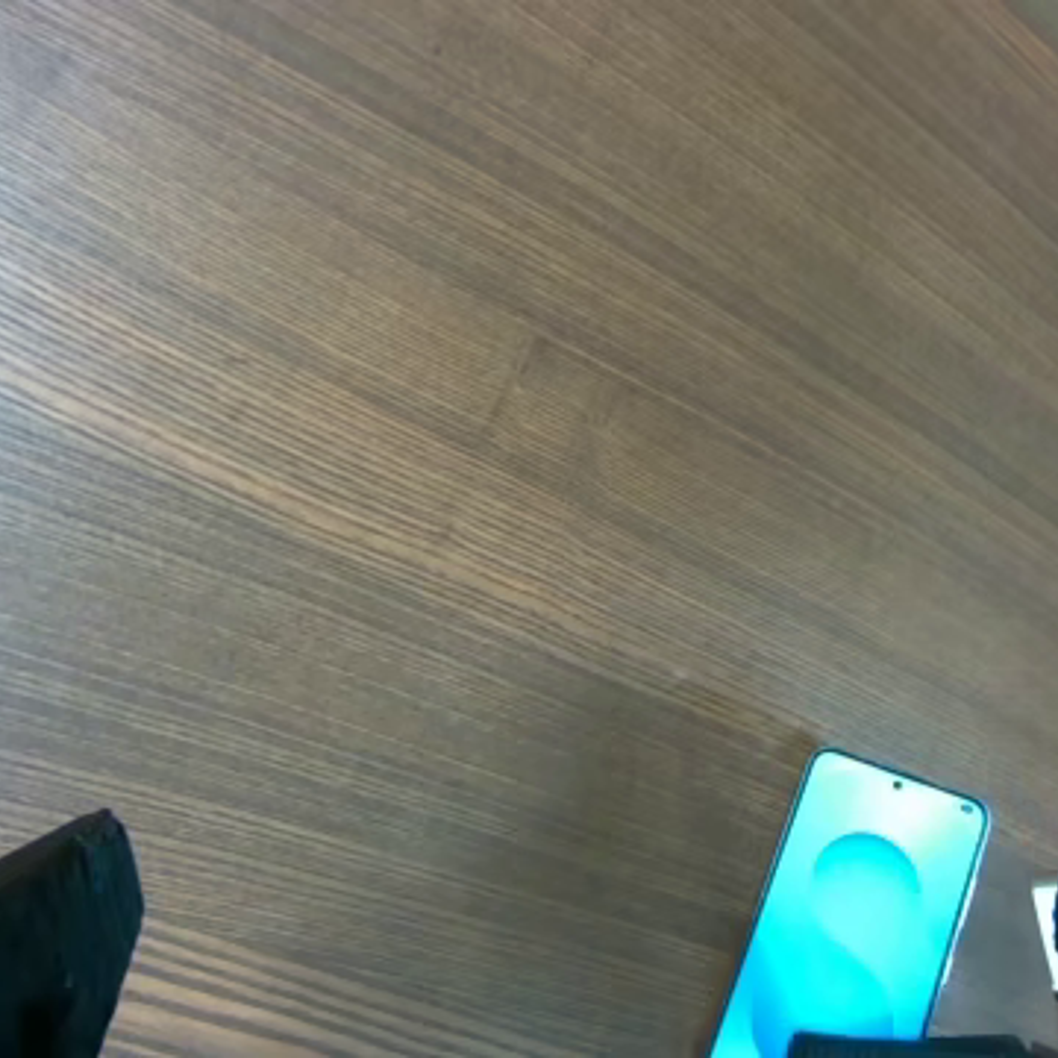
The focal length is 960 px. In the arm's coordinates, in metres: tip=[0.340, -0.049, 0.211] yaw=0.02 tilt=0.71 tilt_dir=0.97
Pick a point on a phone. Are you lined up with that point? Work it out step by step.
Phone: pixel (868, 886)
Going straight down, the gripper lands at: (283, 703)
Offset right in the image ~ 0.206 m
Offset up in the image ~ -0.070 m
Image right, in the arm's axes = (cos(yaw), sin(yaw)) = (cos(0.02), sin(0.02)) = (1.000, 0.020)
Image up, in the arm's axes = (-sin(yaw), cos(yaw)) = (-0.020, 1.000)
Move = offset right * image right + offset up * image up = 0.206 * (1.000, 0.020) + (-0.070) * (-0.020, 1.000) = (0.207, -0.066) m
Target = tip + move = (0.340, -0.049) + (0.207, -0.066) = (0.547, -0.115) m
Distance to move = sqrt(0.207**2 + (-0.066)**2) = 0.217 m
Lined up (within 0.02 m)? 0.217 >= 0.02, so no
